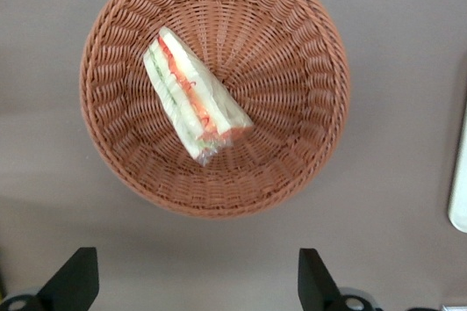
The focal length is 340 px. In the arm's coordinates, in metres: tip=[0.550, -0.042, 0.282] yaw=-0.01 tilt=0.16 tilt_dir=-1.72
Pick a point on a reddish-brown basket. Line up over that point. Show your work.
Reddish-brown basket: pixel (312, 32)
Going straight down, the gripper lands at: (215, 146)
Error right in the image ≈ 0.100 m
Error up in the image ≈ 0.096 m
Image right, in the arm's axes = (cos(yaw), sin(yaw)) = (cos(-0.01), sin(-0.01)) = (1.000, -0.010)
Image up, in the arm's axes = (-sin(yaw), cos(yaw)) = (0.010, 1.000)
Move = error right × image right + error up × image up = 0.100 × (1.000, -0.010) + 0.096 × (0.010, 1.000) = (0.101, 0.095) m
New position = tip + move = (0.550, -0.042) + (0.101, 0.095) = (0.651, 0.053) m
Length of the move = √(0.101² + 0.095²) = 0.139 m
Already lined up (within 0.02 m)? 0.139 ≥ 0.02, so no
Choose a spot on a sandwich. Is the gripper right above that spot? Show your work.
Sandwich: pixel (193, 100)
Going straight down, the gripper lands at: (215, 146)
Error right in the image ≈ -0.020 m
Error up in the image ≈ 0.037 m
Image right, in the arm's axes = (cos(yaw), sin(yaw)) = (cos(-0.01), sin(-0.01)) = (1.000, -0.010)
Image up, in the arm's axes = (-sin(yaw), cos(yaw)) = (0.010, 1.000)
Move = error right × image right + error up × image up = -0.020 × (1.000, -0.010) + 0.037 × (0.010, 1.000) = (-0.020, 0.037) m
New position = tip + move = (0.550, -0.042) + (-0.020, 0.037) = (0.530, -0.005) m
Length of the move = √((-0.020)² + 0.037²) = 0.042 m
Lined up (within 0.02 m)? 0.042 ≥ 0.02, so no
